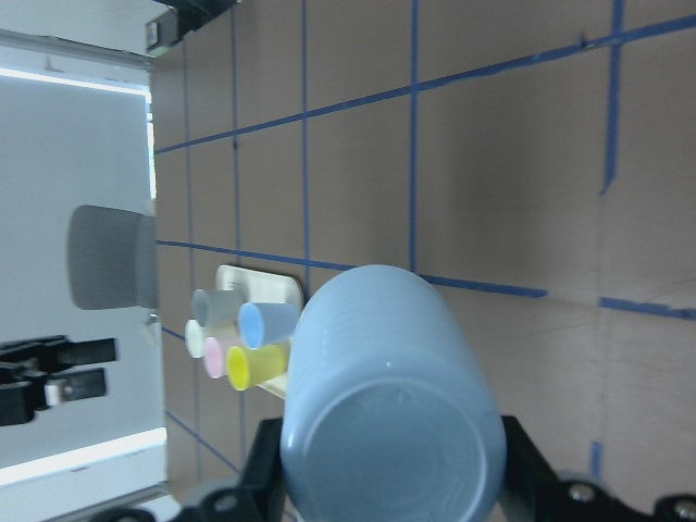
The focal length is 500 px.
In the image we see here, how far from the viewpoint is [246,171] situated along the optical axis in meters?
0.965

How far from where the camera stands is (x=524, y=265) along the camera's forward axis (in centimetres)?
53.2

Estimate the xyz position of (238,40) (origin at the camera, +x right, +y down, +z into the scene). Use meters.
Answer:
(-0.217, -0.407, 0.942)

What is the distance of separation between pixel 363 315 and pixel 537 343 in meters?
0.425

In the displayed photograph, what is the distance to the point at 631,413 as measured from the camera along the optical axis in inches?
17.95

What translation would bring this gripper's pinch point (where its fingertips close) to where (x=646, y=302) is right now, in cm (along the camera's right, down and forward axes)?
(24.5, -2.1, 27.9)

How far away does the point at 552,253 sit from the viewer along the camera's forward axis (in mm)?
505

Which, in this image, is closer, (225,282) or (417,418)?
(417,418)

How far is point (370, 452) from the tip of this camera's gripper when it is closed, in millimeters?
34

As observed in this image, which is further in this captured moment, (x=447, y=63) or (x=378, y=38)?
(x=378, y=38)

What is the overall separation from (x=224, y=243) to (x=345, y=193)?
404 mm

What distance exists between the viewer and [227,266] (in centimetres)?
101.8

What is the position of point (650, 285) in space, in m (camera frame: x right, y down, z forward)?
(0.257, 0.024, 0.435)

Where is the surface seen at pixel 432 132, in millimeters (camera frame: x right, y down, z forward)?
(95, -154, 615)

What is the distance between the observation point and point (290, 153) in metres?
0.842

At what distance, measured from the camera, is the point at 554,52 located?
487 mm

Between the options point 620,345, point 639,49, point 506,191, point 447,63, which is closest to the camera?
point 639,49

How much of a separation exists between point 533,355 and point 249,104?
0.675 m

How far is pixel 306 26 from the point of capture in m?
0.787

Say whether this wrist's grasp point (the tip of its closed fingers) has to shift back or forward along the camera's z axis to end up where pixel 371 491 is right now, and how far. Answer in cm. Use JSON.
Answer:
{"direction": "back", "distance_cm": 3.0}

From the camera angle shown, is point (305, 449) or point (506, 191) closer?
point (305, 449)

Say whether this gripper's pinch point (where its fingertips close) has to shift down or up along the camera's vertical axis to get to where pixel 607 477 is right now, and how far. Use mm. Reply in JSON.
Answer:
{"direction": "down", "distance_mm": 151}

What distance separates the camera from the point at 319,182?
796 millimetres

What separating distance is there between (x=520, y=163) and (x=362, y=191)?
0.250 m

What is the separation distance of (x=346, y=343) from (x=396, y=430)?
0.026 m

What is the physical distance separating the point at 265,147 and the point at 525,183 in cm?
52.2

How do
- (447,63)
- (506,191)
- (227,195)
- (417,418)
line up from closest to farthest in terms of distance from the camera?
(417,418)
(506,191)
(447,63)
(227,195)
